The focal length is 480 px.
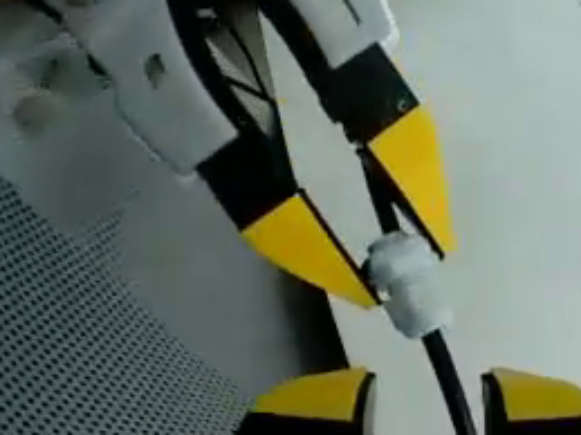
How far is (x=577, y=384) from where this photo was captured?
0.701 ft

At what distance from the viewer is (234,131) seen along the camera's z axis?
5.13 inches

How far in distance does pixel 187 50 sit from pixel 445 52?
332mm

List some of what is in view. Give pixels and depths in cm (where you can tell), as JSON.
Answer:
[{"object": "gland", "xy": [402, 274], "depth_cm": 13.5}, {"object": "cable", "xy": [447, 398]}]

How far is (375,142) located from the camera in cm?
13.3

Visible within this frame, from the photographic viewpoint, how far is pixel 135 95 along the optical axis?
127mm

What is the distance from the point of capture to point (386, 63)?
0.13 m

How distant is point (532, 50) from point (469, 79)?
0.248 feet

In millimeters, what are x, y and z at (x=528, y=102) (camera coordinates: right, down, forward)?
(187, -92, 335)

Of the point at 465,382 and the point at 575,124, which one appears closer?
the point at 465,382

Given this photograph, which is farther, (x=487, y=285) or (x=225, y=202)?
(x=487, y=285)

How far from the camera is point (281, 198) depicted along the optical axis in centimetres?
13.5

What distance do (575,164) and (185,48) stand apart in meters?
0.28

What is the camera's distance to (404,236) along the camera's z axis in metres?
0.14

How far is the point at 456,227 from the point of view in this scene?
0.955 feet

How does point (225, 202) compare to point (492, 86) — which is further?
point (492, 86)

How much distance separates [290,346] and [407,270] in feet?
0.53

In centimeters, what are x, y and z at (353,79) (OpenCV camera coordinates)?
(1.7, -3.9, 13.0)
